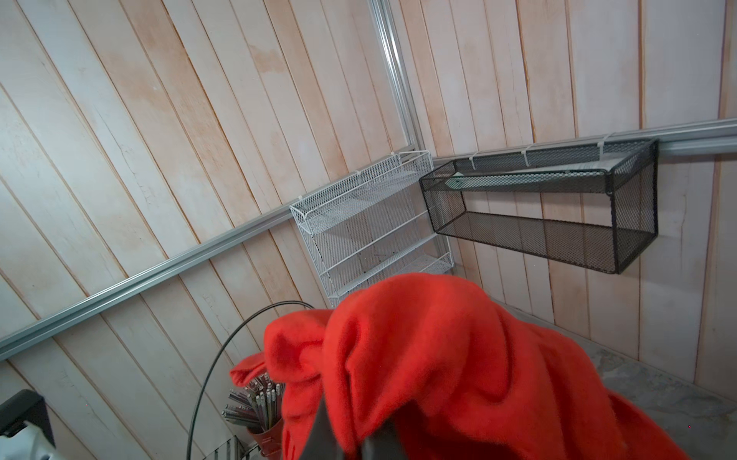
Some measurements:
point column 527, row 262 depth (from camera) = 60 cm
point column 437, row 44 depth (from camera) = 56 cm
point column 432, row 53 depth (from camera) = 58 cm
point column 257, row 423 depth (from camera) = 50 cm
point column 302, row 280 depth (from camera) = 66 cm
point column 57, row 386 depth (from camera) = 50 cm
